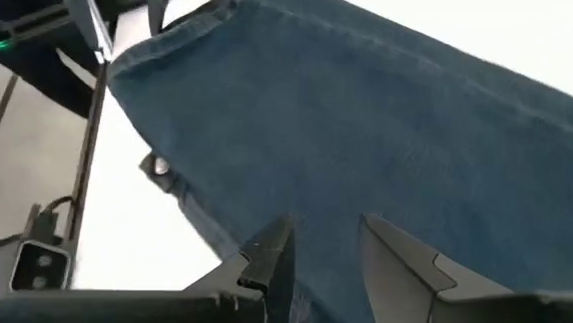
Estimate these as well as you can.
### how far apart the surface at column 408, row 317 and the surface at column 152, row 166
No need to be exact.
27cm.

### how far apart the surface at column 338, row 140 and the surface at column 370, row 229
No need to be exact.
17cm.

### how far apart the surface at column 135, row 172 and the surface at column 201, row 243
No need to be exact.
12cm.

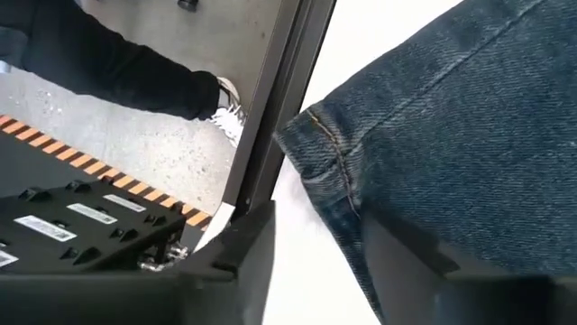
### how far apart the surface at column 77, row 286 and the surface at column 349, row 160
No need to be exact.
8cm.

### how far apart the surface at column 525, row 195 and the surface at column 465, row 216
No need to be exact.
2cm.

### how far apart the surface at column 521, row 135 and the surface at column 371, row 180
No need to be exact.
5cm.

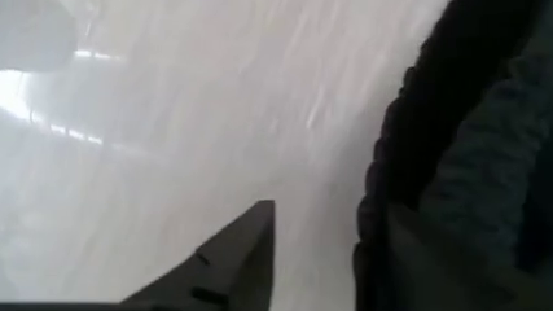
### how far apart the surface at column 501, row 38 and the surface at column 232, row 35
No need to be exact.
10cm.

### how far apart the surface at column 90, row 183 and the surface at column 507, row 284
No need to be exact.
16cm.

### how far apart the surface at column 491, row 125 and the surface at column 389, row 26
No need to be exact.
5cm.

